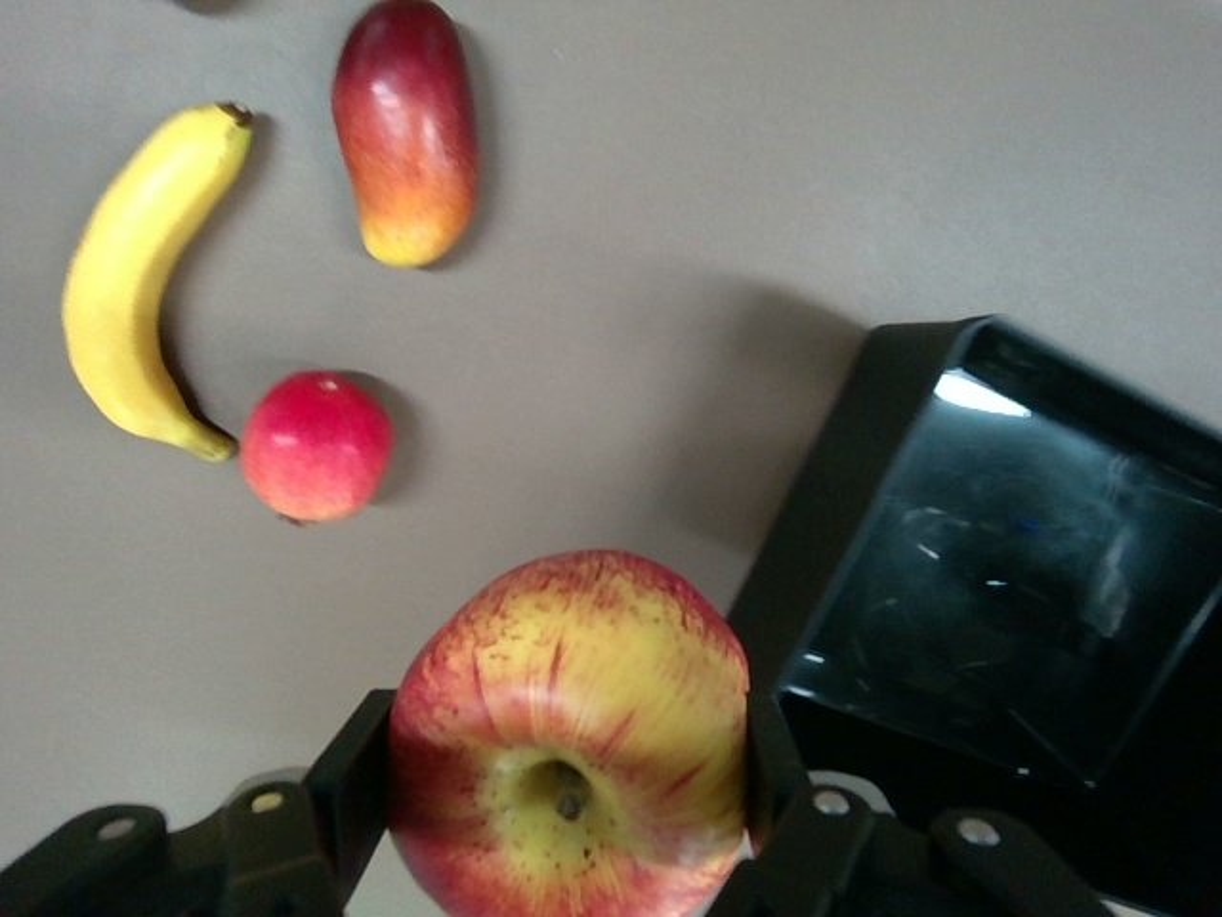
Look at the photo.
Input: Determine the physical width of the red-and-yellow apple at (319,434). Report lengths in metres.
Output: 0.072
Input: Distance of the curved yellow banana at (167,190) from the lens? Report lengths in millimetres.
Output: 358
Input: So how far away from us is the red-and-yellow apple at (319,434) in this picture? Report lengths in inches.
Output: 14.7
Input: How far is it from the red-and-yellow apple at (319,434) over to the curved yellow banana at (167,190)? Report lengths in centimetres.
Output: 13.8
